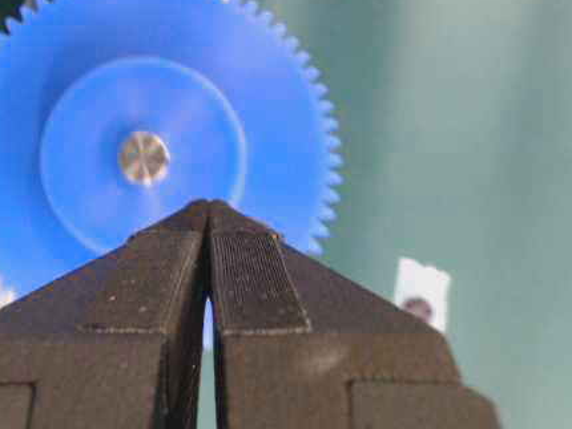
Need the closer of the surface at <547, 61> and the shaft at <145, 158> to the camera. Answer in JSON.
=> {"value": "shaft at <145, 158>"}
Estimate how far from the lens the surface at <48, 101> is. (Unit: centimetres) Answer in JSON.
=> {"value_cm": 20.3}
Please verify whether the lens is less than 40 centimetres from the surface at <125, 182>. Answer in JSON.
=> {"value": true}
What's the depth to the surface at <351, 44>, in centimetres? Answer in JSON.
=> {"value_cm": 29.9}
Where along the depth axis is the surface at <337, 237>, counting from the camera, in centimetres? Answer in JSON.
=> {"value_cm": 29.0}
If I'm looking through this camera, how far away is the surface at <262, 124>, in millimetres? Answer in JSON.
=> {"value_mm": 211}
